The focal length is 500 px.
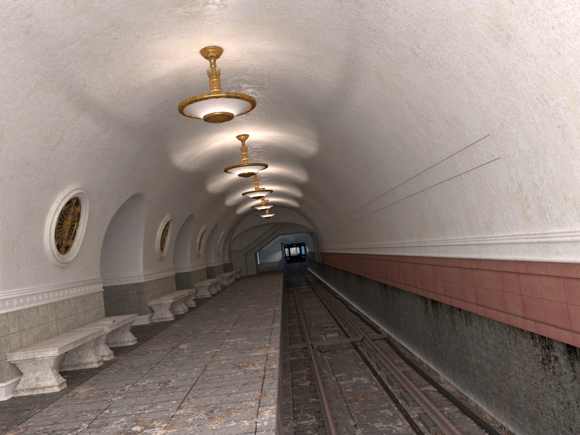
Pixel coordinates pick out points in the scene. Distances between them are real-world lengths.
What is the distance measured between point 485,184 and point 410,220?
3288 millimetres

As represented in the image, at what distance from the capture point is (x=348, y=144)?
949 cm

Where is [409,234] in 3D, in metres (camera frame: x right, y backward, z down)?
(2.09, -8.77, 0.29)

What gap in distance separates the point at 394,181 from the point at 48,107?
540cm

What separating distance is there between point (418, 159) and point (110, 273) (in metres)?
8.04

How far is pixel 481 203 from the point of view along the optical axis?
17.9 feet

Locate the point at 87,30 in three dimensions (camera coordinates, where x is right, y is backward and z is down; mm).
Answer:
(-2049, -5082, -1894)

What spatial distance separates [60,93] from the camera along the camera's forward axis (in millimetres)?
5719

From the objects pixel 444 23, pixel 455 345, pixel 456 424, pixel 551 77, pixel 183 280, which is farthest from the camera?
pixel 183 280

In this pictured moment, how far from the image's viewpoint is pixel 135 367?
22.0 ft

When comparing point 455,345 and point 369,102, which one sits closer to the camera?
point 369,102

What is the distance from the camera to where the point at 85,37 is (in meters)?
5.17

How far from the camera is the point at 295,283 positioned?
35412mm

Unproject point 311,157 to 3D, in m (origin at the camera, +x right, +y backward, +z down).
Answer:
(0.55, -12.56, -1.51)

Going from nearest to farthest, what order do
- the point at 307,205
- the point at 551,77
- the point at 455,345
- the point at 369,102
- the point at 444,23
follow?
1. the point at 551,77
2. the point at 444,23
3. the point at 369,102
4. the point at 455,345
5. the point at 307,205

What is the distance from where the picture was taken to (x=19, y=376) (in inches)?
239

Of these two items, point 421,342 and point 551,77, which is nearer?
point 551,77

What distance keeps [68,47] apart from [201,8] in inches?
56.3

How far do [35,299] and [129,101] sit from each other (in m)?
2.97

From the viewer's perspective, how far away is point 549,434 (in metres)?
4.82

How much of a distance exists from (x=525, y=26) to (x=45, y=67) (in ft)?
14.7

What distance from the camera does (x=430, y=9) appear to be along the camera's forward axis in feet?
13.6

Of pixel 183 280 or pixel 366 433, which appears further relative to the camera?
pixel 183 280
